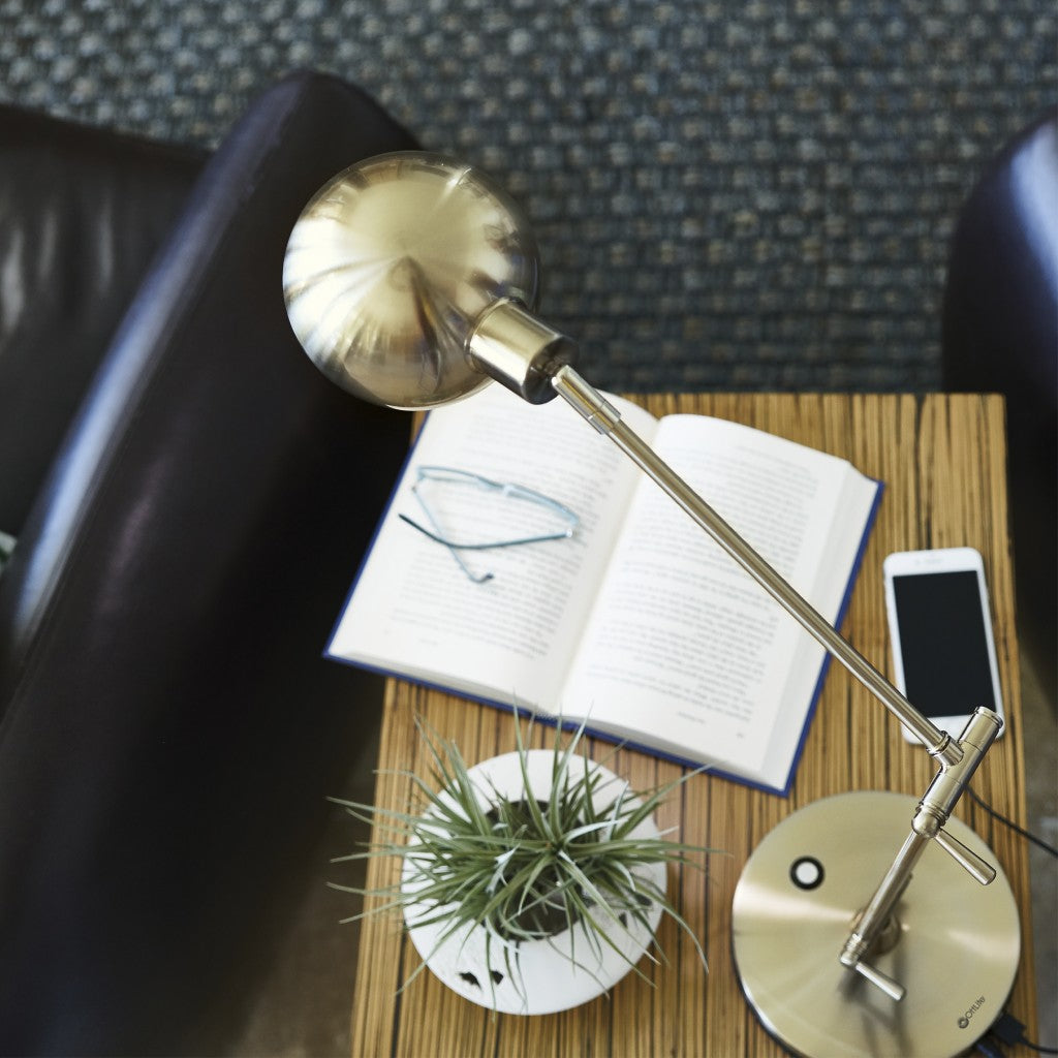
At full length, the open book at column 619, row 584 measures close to 34 cm.
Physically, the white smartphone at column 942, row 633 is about 13 cm in length.
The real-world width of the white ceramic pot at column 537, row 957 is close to 17 cm.
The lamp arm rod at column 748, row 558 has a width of 1 cm.
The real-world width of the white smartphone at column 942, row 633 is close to 7 cm.
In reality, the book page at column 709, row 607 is 16 cm wide.
